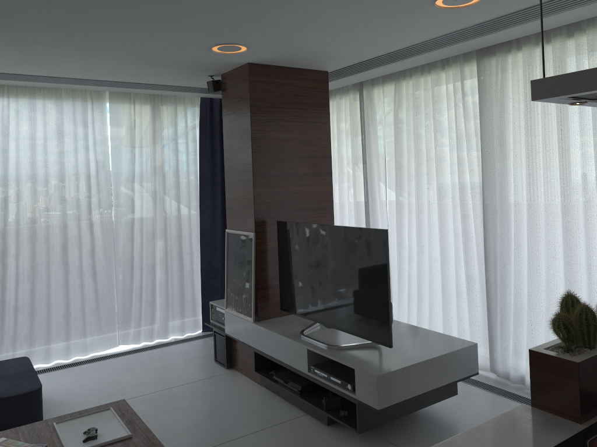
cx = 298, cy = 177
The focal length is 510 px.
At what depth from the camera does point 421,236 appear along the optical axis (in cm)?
460

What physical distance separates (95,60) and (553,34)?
326 cm

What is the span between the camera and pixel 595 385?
68.6 inches

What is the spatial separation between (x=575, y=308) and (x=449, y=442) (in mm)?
700

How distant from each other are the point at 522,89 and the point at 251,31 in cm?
203

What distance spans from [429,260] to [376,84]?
1.76m

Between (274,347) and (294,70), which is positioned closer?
(274,347)

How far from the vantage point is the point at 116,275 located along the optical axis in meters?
5.09

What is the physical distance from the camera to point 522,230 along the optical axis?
12.4 ft

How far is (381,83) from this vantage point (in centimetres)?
500

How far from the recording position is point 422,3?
2.85 meters

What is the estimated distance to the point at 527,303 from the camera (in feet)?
12.2

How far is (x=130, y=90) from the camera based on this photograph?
504 cm

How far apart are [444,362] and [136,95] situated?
12.7 ft

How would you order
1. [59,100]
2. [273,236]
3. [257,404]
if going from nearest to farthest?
[257,404] < [273,236] < [59,100]

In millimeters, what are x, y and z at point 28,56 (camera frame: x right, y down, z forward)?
(-1905, -855, 3638)

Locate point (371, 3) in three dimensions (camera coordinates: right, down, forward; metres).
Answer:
(0.40, -0.95, 2.82)

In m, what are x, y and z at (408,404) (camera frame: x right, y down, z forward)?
(0.68, 1.41, 3.21)

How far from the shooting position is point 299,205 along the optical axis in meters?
4.30

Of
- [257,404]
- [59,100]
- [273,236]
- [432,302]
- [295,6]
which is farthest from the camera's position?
[59,100]

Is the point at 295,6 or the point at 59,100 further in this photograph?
the point at 59,100

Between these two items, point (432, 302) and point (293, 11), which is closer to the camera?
point (293, 11)

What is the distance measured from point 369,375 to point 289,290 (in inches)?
46.2
